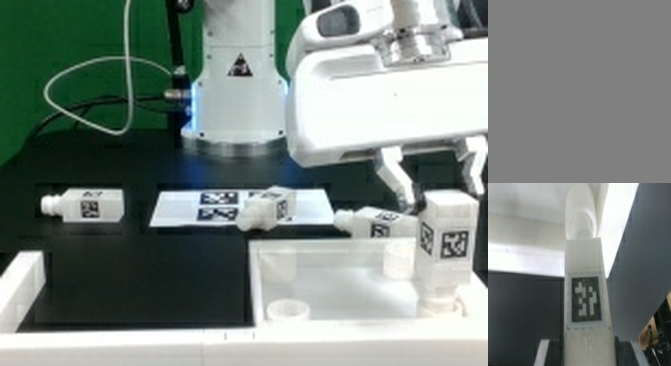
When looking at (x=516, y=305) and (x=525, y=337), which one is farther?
(x=525, y=337)

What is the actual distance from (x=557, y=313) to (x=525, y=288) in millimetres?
71

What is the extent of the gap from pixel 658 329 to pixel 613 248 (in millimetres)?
576

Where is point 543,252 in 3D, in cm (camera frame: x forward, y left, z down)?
(14.3, 4.1, -1.3)

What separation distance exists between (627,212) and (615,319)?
19.5 cm

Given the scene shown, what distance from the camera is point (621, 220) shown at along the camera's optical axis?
0.430 ft

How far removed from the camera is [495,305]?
0.757ft

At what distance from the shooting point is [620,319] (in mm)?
296

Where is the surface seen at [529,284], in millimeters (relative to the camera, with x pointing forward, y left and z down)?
(212, 84, 10)

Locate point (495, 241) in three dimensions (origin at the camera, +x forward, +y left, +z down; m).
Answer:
(0.133, 0.087, -0.018)

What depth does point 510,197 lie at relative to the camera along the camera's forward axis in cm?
13.8

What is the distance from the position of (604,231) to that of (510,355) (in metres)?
0.331

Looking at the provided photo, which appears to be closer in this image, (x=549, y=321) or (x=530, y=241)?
(x=530, y=241)

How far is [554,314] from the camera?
0.870 feet

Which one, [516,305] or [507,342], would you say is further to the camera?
[507,342]

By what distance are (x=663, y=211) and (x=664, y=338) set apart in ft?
1.679

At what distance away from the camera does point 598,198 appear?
138mm

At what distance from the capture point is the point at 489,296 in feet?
0.714

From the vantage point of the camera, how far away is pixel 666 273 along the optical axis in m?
0.229

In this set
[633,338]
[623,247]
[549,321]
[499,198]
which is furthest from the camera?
[633,338]

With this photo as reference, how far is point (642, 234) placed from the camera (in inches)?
7.21

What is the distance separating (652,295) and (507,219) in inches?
10.21

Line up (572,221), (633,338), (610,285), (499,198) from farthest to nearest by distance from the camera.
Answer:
(633,338) > (610,285) > (499,198) > (572,221)
